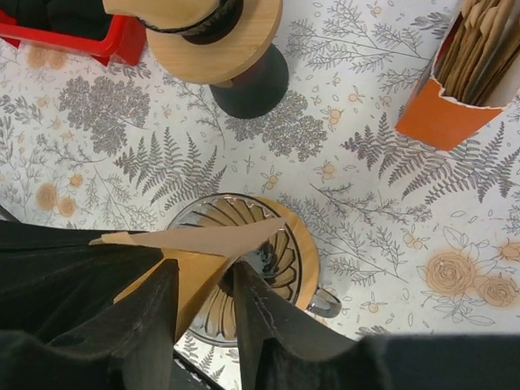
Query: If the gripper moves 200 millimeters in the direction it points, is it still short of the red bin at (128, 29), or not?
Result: Yes.
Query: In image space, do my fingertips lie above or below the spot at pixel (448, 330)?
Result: Above.
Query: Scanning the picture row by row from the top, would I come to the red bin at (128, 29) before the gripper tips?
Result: Yes.
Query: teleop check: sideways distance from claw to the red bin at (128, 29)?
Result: Left by 9.4 centimeters.
